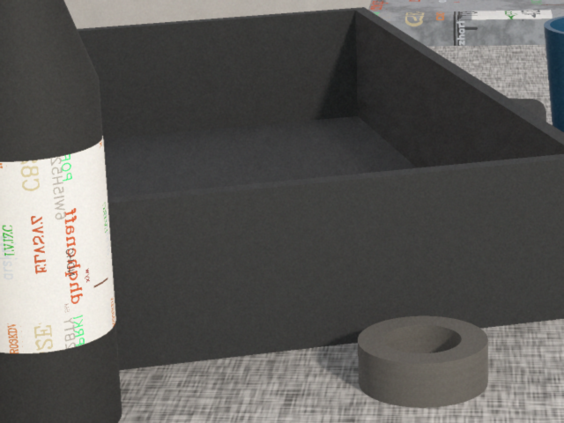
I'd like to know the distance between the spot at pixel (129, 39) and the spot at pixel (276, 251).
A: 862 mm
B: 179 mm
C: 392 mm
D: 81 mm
C

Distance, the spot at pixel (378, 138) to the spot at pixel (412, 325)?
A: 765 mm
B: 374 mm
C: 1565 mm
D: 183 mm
B

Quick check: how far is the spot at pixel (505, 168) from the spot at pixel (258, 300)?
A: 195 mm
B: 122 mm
B

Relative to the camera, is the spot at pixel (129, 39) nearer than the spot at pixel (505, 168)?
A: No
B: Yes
A

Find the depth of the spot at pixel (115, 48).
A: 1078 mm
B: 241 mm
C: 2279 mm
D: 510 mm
A

